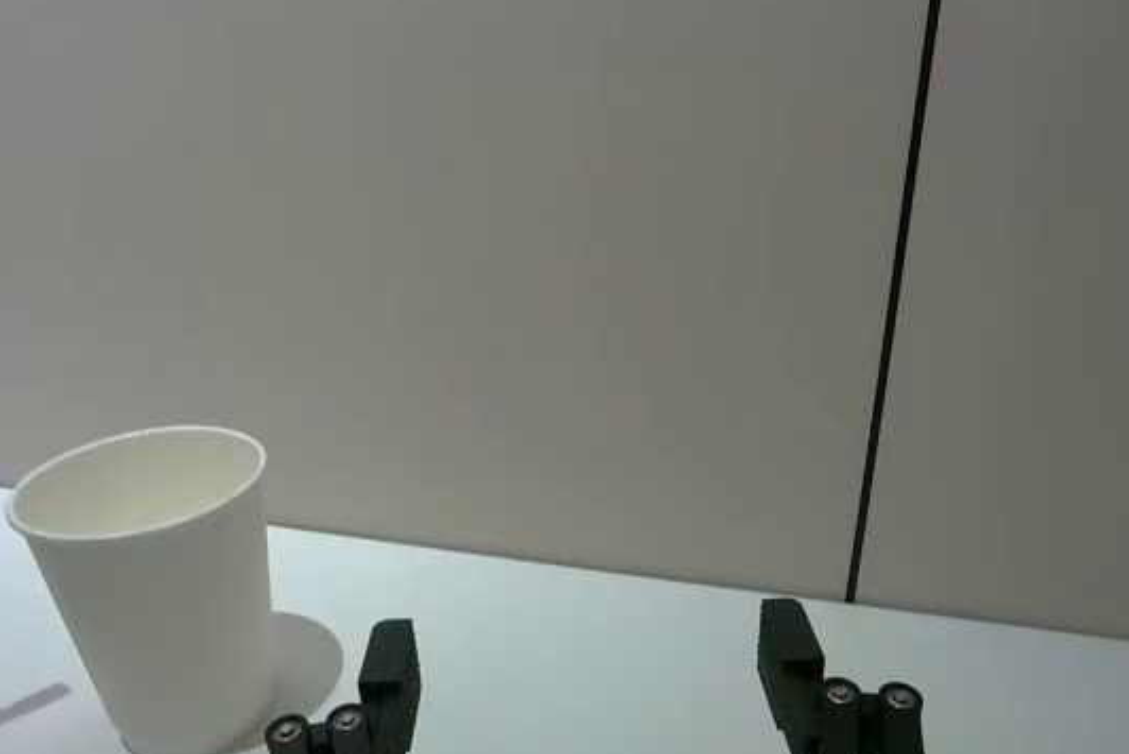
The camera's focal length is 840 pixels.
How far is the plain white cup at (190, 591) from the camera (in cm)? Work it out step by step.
Real size: about 13.0 cm
Edges: (112, 439), (257, 722)
Size in pixels = sqrt((257 - 112)^2 + (722 - 439)^2) = 318 px
Depth = focal length * real size / size in pixels = 840 * 13.0 / 318 = 34.3 cm
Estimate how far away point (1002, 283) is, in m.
0.338
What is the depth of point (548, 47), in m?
0.345
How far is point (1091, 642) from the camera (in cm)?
38.4
